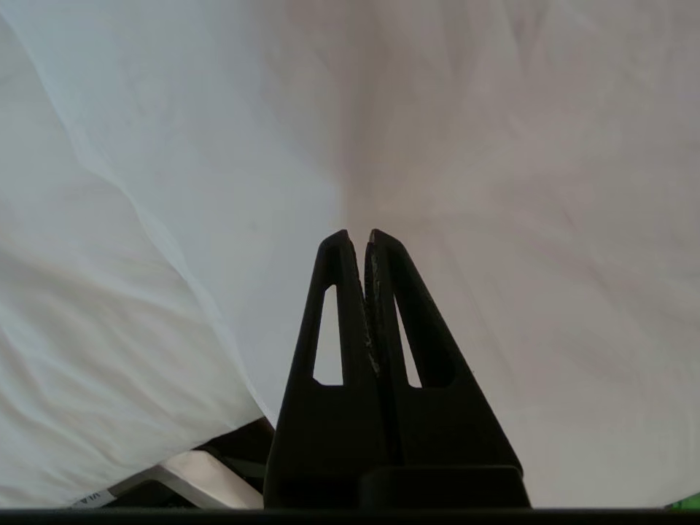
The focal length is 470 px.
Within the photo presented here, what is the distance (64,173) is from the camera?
0.31m

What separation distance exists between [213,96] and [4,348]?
24.1 cm

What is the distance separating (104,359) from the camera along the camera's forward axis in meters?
0.35

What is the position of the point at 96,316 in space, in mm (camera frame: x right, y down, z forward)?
(-189, 40, 339)

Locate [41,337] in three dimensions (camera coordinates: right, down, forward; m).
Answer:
(-0.229, 0.056, 0.335)

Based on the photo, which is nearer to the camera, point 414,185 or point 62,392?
point 414,185

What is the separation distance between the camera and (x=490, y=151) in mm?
309

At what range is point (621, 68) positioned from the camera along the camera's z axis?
309 mm

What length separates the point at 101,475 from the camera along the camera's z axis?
37.7cm

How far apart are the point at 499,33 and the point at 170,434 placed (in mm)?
378

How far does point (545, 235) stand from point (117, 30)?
1.016 ft

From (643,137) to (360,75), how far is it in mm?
190

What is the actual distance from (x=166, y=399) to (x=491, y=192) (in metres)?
0.29

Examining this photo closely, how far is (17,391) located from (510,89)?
1.349 ft

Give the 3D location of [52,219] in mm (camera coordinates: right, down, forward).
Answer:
(-208, -30, 316)

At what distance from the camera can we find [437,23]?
28.5 centimetres

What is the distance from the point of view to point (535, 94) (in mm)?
305

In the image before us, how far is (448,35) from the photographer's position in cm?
28.7

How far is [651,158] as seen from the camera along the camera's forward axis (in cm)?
31.4
